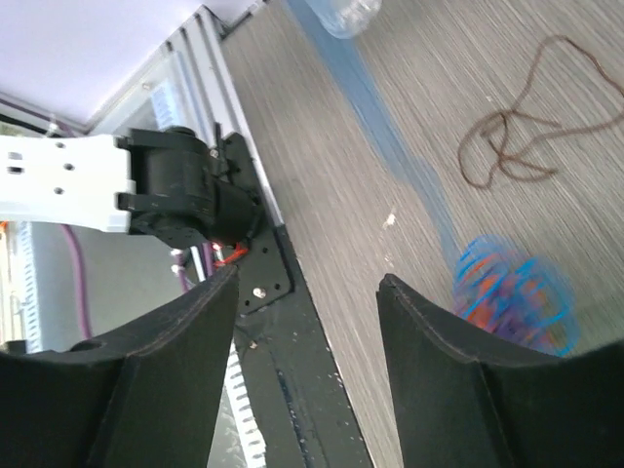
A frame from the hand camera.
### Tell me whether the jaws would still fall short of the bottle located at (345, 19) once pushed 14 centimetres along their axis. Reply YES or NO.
YES.

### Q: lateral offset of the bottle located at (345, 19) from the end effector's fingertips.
Right: 0.033 metres.

